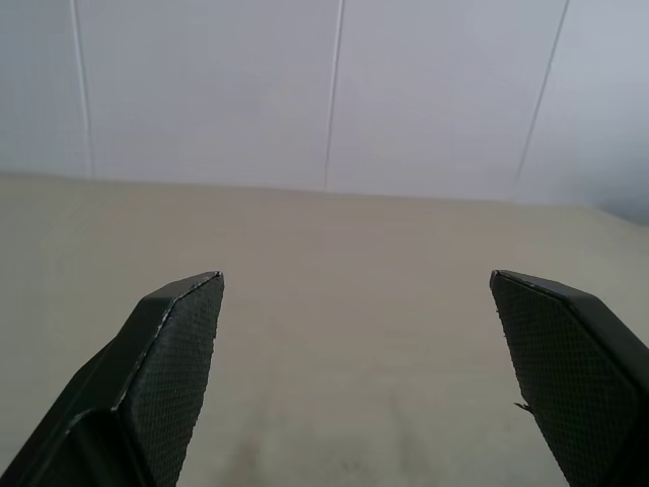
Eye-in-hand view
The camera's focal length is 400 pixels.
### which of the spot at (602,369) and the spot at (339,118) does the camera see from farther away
The spot at (339,118).

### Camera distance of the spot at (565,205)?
About 31.7 inches.

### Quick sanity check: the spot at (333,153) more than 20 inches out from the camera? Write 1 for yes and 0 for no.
1

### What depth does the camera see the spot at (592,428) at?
About 2.6 inches.

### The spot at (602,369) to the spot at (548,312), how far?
About 0.7 inches.

